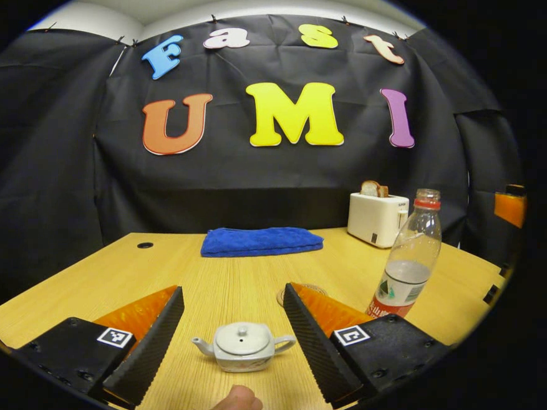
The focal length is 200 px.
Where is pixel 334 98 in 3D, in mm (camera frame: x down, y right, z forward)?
(-455, 256, 641)

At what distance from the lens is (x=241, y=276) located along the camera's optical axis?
15.20 inches

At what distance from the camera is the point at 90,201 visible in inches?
22.03

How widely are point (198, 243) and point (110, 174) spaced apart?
52.8 centimetres

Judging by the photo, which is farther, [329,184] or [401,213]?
[329,184]

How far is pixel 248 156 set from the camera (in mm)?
658

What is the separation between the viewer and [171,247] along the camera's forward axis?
0.52m

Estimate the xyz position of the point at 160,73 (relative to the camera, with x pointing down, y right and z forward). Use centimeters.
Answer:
(-71.0, -48.0, 62.2)

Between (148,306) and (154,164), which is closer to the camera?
(148,306)

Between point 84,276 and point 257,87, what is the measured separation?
862mm

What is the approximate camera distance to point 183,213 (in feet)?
2.17

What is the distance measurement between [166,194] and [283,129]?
0.50 meters

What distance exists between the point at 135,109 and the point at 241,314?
92.1 cm

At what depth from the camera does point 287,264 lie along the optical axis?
44.8 centimetres

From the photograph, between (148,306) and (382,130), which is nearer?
(148,306)

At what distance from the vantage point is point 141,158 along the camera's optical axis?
0.62 m

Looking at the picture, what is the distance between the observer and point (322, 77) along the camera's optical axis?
2.073 ft

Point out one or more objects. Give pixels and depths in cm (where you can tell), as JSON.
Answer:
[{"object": "white teapot", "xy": [244, 348]}, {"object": "coaster", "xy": [280, 297]}, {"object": "water bottle", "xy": [407, 260]}, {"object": "wooden table", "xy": [225, 278], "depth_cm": 37.1}]
